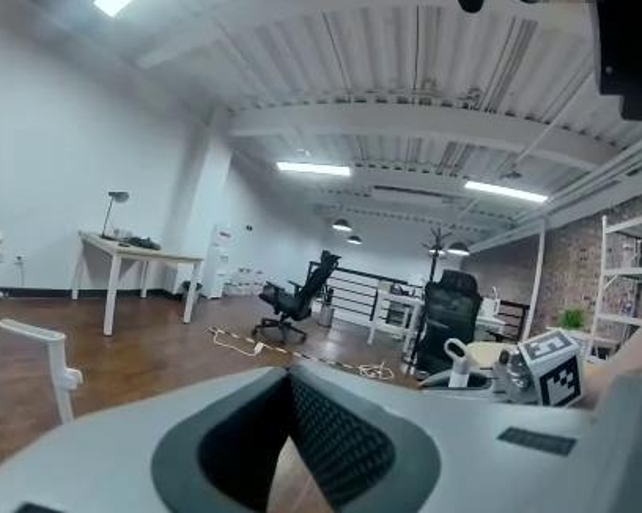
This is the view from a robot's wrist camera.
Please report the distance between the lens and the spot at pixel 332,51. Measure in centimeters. 225.1 centimeters.
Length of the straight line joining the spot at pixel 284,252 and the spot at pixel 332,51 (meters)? Approximately 6.015 meters.
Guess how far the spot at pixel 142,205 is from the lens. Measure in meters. 2.961 meters from the camera.
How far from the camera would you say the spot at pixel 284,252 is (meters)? Depth: 7.632 meters.
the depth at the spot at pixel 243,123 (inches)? Maybe 150.6 inches.
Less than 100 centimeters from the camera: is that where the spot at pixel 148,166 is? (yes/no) no
